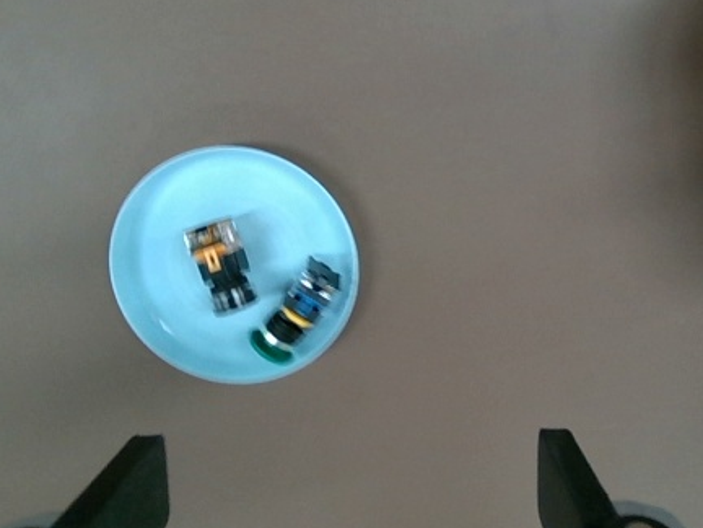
Input: Tell me the distance from the viewpoint to the blue plate located at (287, 217).
A: 0.481 m B: 0.265 m
Output: A
Input: Is the blue plate located at (287, 217) sitting left or right of the fingertips?
A: right B: left
Output: B
Input: What is the vertical displacement of the blue plate located at (287, 217) from the gripper axis in the gripper's frame?
A: 0.027 m down B: 0.027 m up
Output: B
